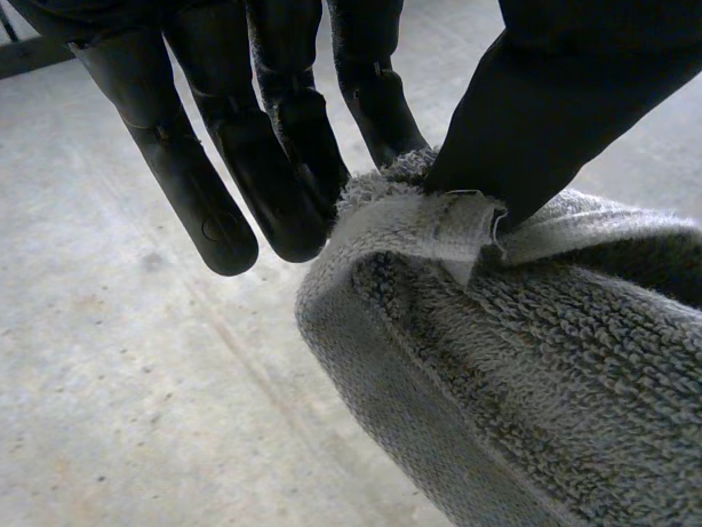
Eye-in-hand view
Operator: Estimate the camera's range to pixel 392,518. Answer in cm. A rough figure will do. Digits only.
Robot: 66
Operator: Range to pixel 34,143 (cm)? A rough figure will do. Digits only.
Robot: 102
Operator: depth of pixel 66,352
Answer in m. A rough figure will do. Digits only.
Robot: 0.75
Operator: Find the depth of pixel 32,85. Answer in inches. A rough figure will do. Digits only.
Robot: 45
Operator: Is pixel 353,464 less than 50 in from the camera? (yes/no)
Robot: Yes.
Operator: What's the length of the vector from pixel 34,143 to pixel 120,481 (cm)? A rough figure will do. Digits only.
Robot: 80
